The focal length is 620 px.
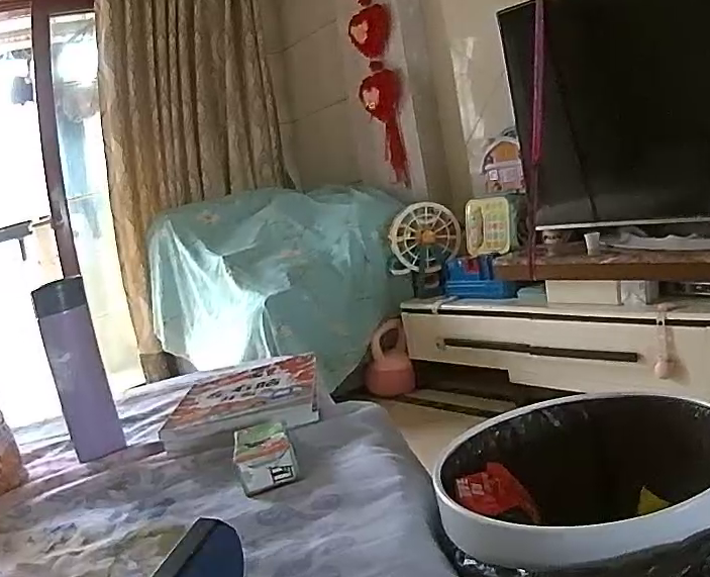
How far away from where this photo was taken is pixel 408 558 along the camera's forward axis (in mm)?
302

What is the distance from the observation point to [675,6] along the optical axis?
1.318 m

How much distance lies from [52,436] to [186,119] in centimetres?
201.6

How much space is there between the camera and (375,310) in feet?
6.504

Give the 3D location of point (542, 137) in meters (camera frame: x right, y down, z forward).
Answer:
(0.527, -0.444, 1.709)

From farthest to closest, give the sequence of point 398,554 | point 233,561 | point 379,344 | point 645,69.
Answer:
point 379,344 > point 645,69 > point 398,554 > point 233,561

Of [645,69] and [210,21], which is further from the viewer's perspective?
[210,21]

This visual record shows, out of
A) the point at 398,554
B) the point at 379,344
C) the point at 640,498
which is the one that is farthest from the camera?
the point at 379,344

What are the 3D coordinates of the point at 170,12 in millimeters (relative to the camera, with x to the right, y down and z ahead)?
(-836, -1165, 2403)

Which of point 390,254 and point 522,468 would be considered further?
point 390,254

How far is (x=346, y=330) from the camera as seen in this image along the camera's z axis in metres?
1.919

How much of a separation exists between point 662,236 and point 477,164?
0.776 metres

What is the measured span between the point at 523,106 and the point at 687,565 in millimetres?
1648

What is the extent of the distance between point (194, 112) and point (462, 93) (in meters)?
1.130

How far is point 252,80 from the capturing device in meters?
2.682

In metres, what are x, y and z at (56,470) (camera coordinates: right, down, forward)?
(-0.318, 0.174, 0.573)

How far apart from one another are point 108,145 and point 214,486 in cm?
215.1

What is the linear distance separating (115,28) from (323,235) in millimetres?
1279

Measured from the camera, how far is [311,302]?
1.879m

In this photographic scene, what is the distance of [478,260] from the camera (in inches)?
73.19

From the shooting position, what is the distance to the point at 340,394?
197.2cm

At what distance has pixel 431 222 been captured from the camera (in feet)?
6.648

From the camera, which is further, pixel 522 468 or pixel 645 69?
pixel 645 69
